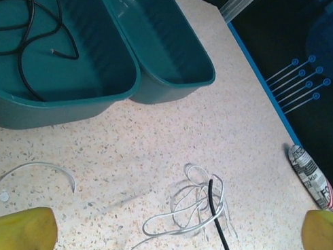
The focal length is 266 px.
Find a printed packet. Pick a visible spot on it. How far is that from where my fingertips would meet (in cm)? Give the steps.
Where the fingertips would meet: at (178, 223), depth ≈ 9.3 cm
Printed packet: at (311, 174), depth ≈ 57.4 cm
Ahead = object depth - fingertip depth = 57.4 - 9.3 = 48.1 cm
Right of the fingertips ≈ 29.6 cm
Down from the fingertips ≈ 7.1 cm
Straight-line distance = √(ahead² + right² + down²) = √(48.1² + 29.6² + 7.1²) = 56.9 cm
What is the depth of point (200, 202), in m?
0.35
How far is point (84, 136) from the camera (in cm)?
28.5
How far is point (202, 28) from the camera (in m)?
0.65
